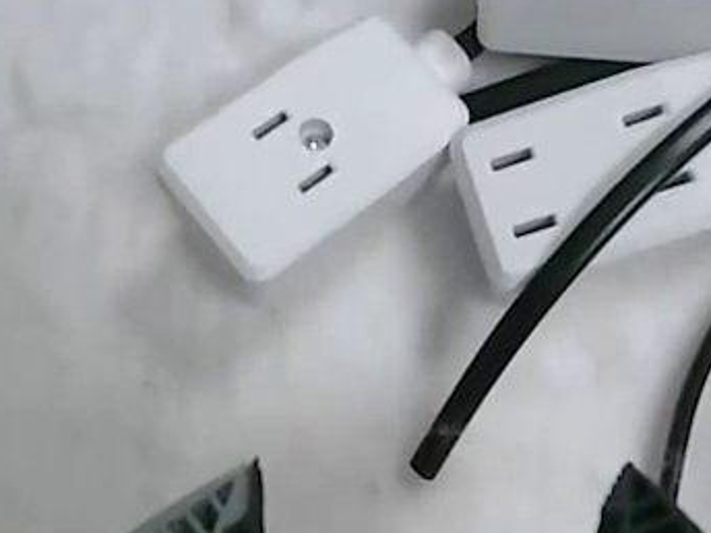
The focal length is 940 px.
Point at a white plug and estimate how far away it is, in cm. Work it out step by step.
Pixel: (344, 131)
Edges: (203, 227), (461, 52)
Apparent size = √((461 − 203)² + (227 − 52)²) = 312 px
Actual size ≈ 4.9 cm
Depth = focal length × actual size ÷ apparent size = 940 × 4.9 ÷ 312 = 14.8 cm
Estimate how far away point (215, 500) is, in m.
0.119
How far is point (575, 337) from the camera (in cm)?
15.2
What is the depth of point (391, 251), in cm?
15.9
